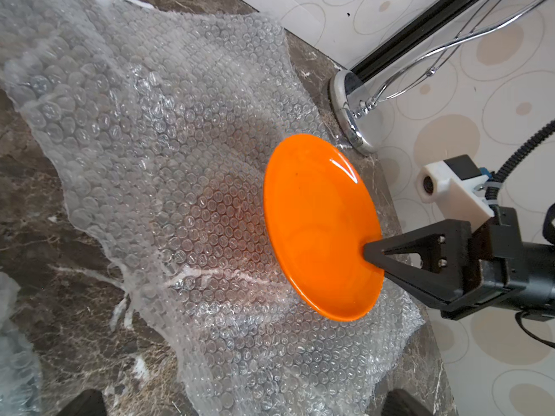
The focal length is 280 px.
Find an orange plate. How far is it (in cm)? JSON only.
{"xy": [322, 222], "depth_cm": 25.3}
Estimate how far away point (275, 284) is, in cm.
27.6
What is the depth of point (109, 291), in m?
0.177
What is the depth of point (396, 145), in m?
0.600
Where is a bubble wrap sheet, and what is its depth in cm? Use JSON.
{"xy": [159, 103], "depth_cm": 23.8}
